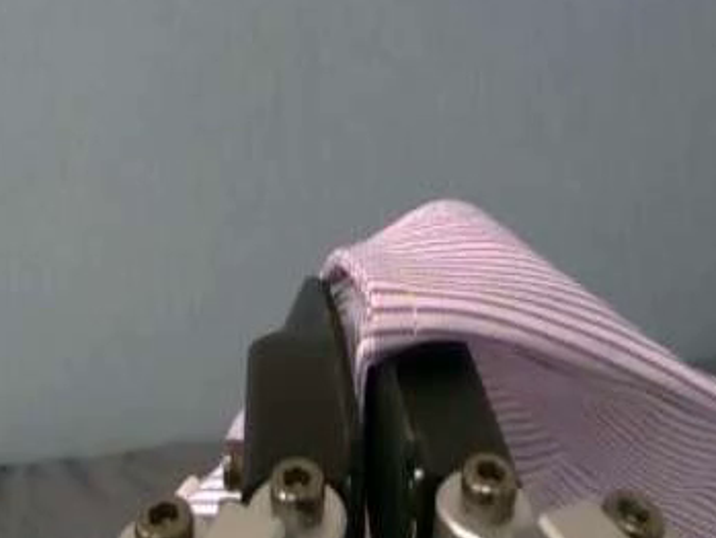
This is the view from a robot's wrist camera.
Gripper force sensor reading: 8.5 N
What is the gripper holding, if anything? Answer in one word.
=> Fabric
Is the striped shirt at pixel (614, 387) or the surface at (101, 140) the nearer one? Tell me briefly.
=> The striped shirt at pixel (614, 387) is closest.
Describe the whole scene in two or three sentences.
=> Two dark gripper fingers, mounted on metal parts with visible bolts, are pinching a piece of pink or lilac striped fabric. The cloth drapes over the fingers and stretches away to the right. Behind it is a plain grey-blue background, with a darker grey surface along the bottom.
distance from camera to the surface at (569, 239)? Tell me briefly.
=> Approximately 51.3 cm.
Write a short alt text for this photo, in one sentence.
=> A robot gripper pinches striped pinkish cloth against a plain grey-blue background.
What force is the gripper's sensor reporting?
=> 8.5 N
